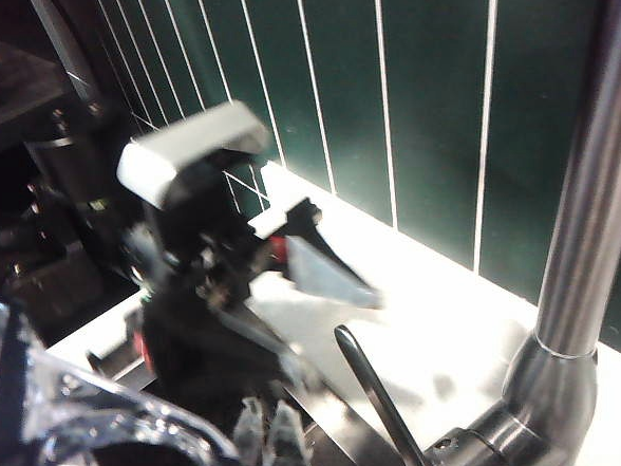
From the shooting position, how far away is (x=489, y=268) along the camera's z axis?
0.33 meters

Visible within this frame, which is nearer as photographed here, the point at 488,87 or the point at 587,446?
the point at 488,87

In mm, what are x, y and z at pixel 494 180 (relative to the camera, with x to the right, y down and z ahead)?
(110, -32, 288)

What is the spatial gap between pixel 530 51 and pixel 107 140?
22.9cm

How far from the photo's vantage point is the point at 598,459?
0.29 meters

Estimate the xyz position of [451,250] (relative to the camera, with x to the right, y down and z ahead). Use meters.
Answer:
(0.105, 0.013, 0.357)

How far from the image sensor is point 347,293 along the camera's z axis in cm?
25.9

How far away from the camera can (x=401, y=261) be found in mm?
408

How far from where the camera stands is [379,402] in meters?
0.22

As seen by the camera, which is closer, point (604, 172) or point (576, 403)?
point (604, 172)

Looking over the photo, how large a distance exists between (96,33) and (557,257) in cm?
82.9

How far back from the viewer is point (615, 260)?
0.16 m

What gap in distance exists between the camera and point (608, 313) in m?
0.28

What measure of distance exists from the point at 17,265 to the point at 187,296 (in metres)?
0.12

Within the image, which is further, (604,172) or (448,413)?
(448,413)

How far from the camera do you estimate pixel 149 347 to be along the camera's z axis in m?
0.25

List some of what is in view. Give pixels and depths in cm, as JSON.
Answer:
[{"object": "lever", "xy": [380, 405], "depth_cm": 22.1}]

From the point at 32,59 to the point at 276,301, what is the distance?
73.8 cm
